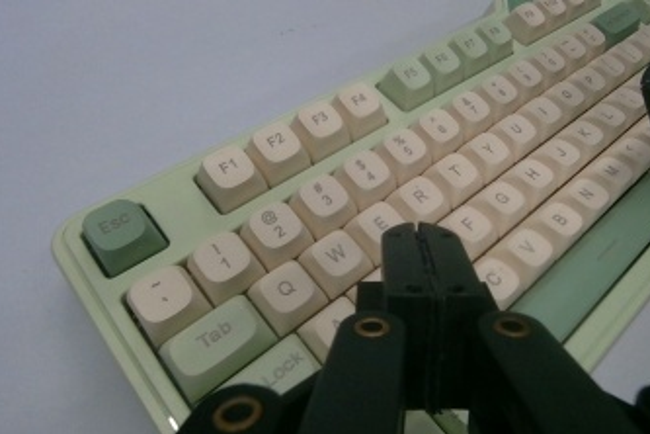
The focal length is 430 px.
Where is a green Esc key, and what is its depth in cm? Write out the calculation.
Pixel: (125, 239)
Endpoints: (106, 205), (138, 261)
Apparent size = sqrt((138 - 106)^2 + (261 - 205)^2) = 64 px
Actual size: about 1.9 cm
Distance from the camera = focal length * actual size / apparent size = 430 * 1.9 / 64 = 12.8 cm
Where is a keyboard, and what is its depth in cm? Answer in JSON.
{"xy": [490, 139], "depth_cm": 16.8}
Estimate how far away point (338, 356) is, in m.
0.063
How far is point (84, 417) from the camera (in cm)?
13.0
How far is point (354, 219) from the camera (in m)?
0.142
